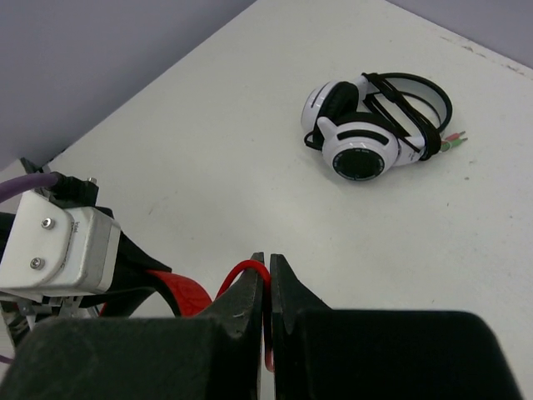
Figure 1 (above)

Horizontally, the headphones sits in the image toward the right.
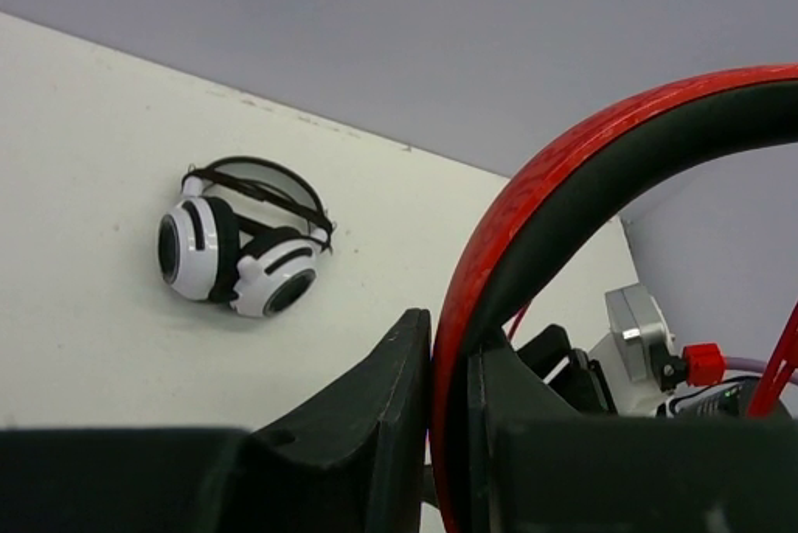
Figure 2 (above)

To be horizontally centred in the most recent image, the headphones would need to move right.
